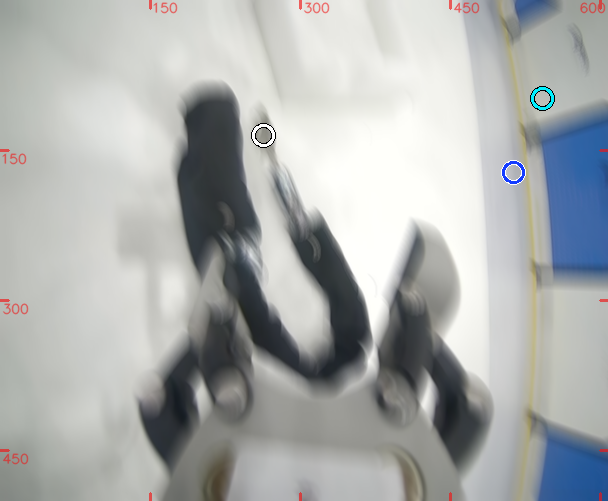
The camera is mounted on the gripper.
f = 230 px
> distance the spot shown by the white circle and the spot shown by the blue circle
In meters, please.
approx. 2.736m
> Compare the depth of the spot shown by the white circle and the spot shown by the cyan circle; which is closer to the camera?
the spot shown by the white circle
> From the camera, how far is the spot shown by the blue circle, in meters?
approx. 2.073m
